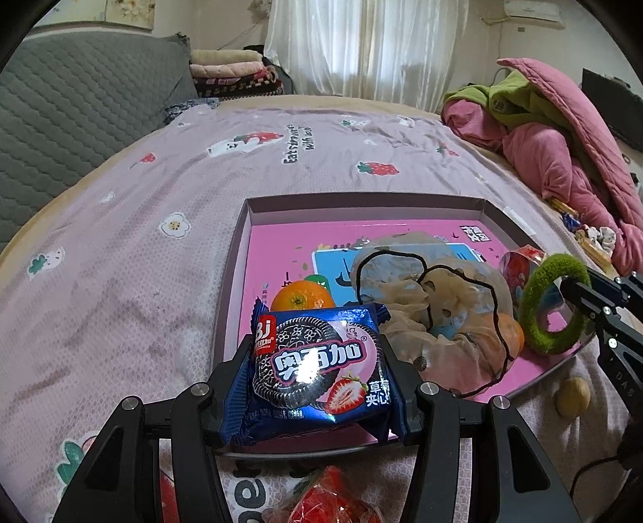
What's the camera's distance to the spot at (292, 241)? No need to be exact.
23 centimetres
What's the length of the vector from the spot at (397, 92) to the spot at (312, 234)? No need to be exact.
284 centimetres
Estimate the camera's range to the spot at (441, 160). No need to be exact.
46 centimetres
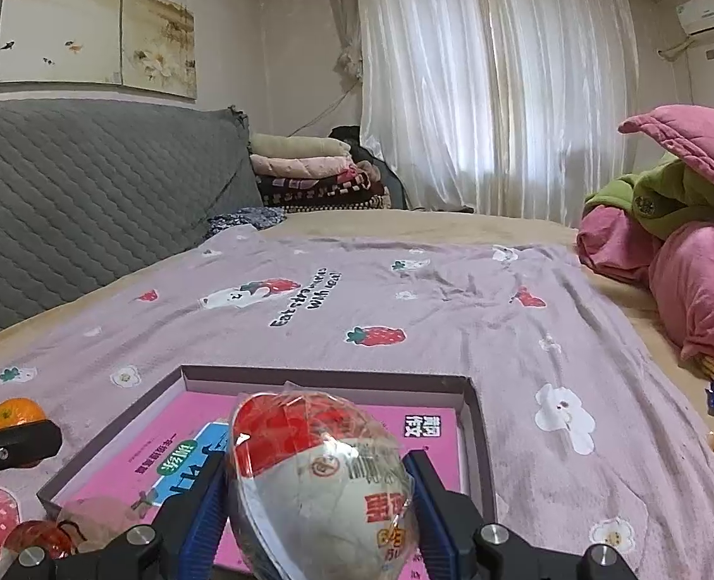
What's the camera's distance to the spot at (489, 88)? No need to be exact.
238 centimetres
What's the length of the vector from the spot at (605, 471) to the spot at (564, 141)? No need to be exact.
282 centimetres
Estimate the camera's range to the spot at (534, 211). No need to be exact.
259 centimetres
